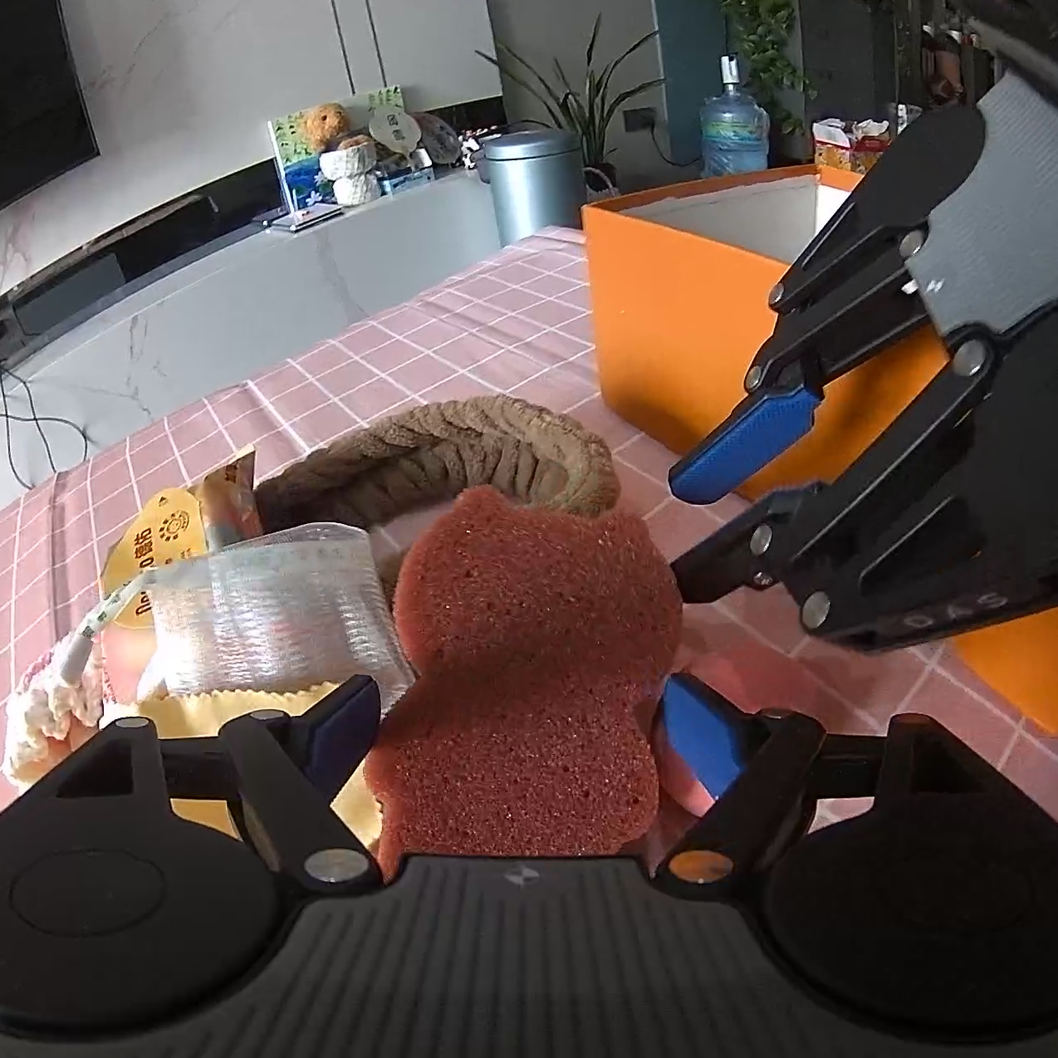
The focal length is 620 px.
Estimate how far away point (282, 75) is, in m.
1.154
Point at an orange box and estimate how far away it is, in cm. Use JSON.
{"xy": [686, 262], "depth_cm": 21.9}
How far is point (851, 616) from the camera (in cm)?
9.3
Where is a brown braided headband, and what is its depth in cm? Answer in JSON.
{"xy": [418, 457], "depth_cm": 27.2}
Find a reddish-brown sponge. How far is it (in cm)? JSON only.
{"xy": [539, 626], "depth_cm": 13.7}
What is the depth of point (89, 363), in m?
1.058
